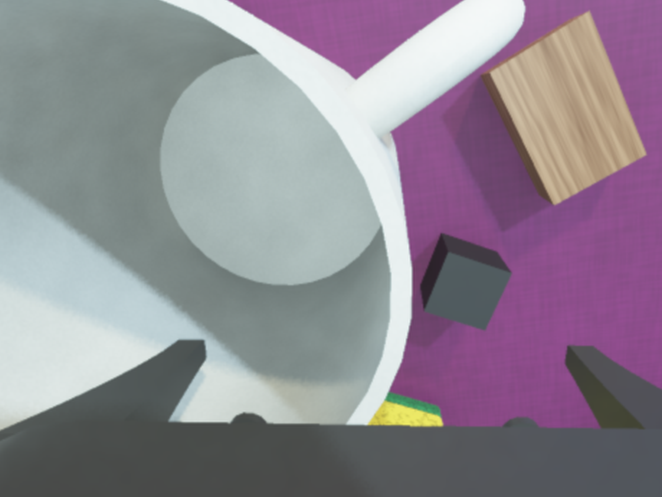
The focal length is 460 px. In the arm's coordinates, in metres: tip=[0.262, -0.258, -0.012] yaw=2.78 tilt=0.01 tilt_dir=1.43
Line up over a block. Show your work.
Block: pixel (464, 281)
Spot straight below the gripper: (387, 253)
Offset right in the image ≈ 0.026 m
Offset up in the image ≈ -0.002 m
Image right, in the arm's axes = (cos(yaw), sin(yaw)) = (cos(2.78), sin(2.78)) = (-0.935, 0.354)
Image up, in the arm's axes = (-sin(yaw), cos(yaw)) = (-0.354, -0.935)
Move = offset right · image right + offset up · image up = 0.026 · (-0.935, 0.354) + (-0.002) · (-0.354, -0.935) = (-0.024, 0.011) m
Target = tip + move = (0.262, -0.258) + (-0.024, 0.011) = (0.238, -0.247) m
Distance to move = √((-0.024)² + 0.011²) = 0.026 m
Lined up before moving (within 0.02 m)? 0.026 ≥ 0.02, so no
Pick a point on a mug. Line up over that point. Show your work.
Mug: pixel (164, 192)
Spot straight below the gripper: (387, 253)
Offset right in the image ≈ -0.079 m
Offset up in the image ≈ 0.023 m
Image right, in the arm's axes = (cos(yaw), sin(yaw)) = (cos(2.78), sin(2.78)) = (-0.935, 0.354)
Image up, in the arm's axes = (-sin(yaw), cos(yaw)) = (-0.354, -0.935)
Move = offset right · image right + offset up · image up = -0.079 · (-0.935, 0.354) + 0.023 · (-0.354, -0.935) = (0.066, -0.049) m
Target = tip + move = (0.262, -0.258) + (0.066, -0.049) = (0.328, -0.307) m
Distance to move = √(0.066² + (-0.049)²) = 0.082 m
Lined up before moving (within 0.02 m)? 0.082 ≥ 0.02, so no
